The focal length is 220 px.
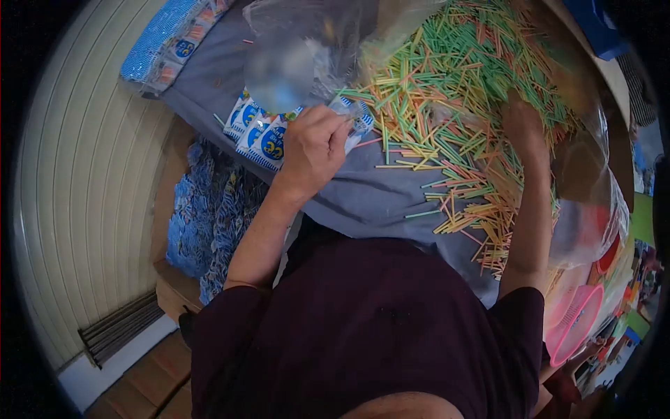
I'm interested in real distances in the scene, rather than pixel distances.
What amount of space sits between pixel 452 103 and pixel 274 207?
32.3 cm

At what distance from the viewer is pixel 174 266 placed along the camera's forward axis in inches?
25.96

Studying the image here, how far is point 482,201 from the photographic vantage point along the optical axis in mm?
329

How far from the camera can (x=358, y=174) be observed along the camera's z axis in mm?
342

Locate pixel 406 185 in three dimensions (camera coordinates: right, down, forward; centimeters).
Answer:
(10.3, -4.3, 33.9)

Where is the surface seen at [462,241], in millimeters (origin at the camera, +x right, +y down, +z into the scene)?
(221, 55, 350)

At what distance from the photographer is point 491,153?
31.1 centimetres

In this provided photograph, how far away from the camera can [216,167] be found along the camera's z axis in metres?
0.620

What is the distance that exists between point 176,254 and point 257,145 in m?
0.696

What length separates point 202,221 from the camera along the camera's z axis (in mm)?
649

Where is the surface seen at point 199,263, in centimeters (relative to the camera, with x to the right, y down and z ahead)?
(-53.6, 19.5, 66.2)

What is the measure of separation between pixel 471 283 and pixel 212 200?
777 mm

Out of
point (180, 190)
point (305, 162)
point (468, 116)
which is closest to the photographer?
point (305, 162)

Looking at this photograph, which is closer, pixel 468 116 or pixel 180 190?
pixel 468 116

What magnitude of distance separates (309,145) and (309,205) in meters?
0.135

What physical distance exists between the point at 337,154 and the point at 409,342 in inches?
11.99

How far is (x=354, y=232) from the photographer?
1.112 ft

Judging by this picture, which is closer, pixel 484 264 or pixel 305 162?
pixel 305 162

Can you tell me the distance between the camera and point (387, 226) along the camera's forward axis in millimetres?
338

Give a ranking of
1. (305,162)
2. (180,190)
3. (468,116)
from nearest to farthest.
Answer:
(305,162)
(468,116)
(180,190)

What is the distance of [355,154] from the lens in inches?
13.34

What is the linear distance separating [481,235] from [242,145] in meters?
0.450
